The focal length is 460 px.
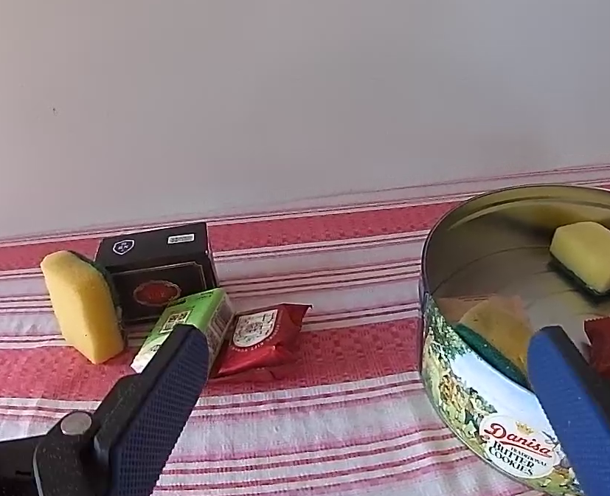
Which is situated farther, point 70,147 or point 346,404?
point 70,147

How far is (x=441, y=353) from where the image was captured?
0.227m

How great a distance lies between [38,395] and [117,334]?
7.8 centimetres

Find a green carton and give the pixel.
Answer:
[199, 306]

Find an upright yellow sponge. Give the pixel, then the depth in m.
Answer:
(85, 307), 0.270 m

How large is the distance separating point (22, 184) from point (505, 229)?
19.79 inches

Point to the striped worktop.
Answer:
(333, 495)

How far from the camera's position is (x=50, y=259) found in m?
0.285

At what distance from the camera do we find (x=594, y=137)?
1.717ft

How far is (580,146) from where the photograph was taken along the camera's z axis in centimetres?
52.7

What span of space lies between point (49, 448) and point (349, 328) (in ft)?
0.868

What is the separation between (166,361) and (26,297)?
1.161 ft

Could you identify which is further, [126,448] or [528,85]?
[528,85]

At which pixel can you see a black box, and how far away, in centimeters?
(157, 270), 31.1 centimeters

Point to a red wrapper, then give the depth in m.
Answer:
(262, 336), 0.273 m

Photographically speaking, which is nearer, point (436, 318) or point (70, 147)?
point (436, 318)

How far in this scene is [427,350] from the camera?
250mm

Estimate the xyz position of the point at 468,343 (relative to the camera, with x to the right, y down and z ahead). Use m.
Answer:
(0.076, 0.046, 0.203)

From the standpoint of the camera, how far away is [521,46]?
444mm

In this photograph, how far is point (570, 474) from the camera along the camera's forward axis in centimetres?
17.2

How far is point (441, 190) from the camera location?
49.9 cm

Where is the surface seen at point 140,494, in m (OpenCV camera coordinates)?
(-0.033, 0.048, 0.075)
